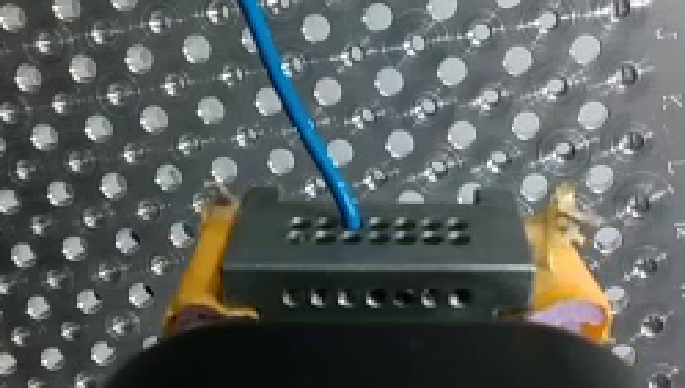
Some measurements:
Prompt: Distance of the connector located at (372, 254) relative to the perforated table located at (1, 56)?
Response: 21 cm

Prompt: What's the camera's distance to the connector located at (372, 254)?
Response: 12 cm

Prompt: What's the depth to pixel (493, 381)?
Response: 8 cm

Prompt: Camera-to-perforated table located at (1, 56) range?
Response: 28 cm

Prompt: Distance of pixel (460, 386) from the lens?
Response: 8 cm

